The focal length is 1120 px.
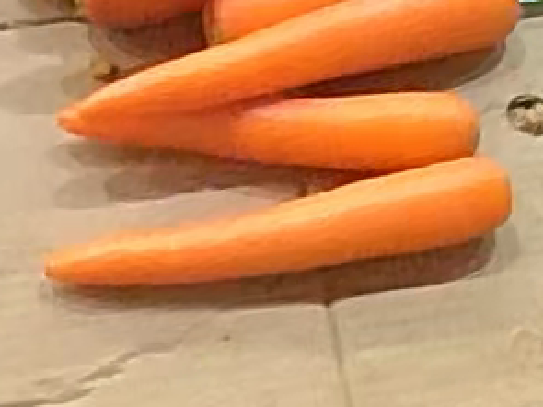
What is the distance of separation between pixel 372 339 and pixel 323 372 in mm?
26

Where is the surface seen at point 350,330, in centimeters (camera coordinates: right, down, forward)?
(3.4, 5.5, 48.4)

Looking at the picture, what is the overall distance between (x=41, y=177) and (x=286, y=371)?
0.491 feet

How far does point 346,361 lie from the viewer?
0.477 m

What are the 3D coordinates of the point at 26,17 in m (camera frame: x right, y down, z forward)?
(-0.122, -0.094, 0.576)

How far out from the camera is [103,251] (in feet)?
1.604

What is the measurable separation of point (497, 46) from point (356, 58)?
0.078 meters

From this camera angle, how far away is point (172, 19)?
1.865 ft

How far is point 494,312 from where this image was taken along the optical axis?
19.16 inches

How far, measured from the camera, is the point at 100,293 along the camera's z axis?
49.7 cm

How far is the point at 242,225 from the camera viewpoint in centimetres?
48.7

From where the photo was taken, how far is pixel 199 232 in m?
0.489

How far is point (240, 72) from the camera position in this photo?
0.502m

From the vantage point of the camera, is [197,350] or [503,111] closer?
[197,350]

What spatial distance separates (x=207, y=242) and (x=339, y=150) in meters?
0.078

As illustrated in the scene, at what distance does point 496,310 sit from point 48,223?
0.204 m

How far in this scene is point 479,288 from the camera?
49.2 cm

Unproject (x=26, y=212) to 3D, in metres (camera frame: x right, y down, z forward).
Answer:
(-0.110, 0.004, 0.523)

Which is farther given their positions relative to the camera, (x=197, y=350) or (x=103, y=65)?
(x=103, y=65)

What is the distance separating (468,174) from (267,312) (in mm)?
107

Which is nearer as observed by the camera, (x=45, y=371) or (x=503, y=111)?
(x=45, y=371)
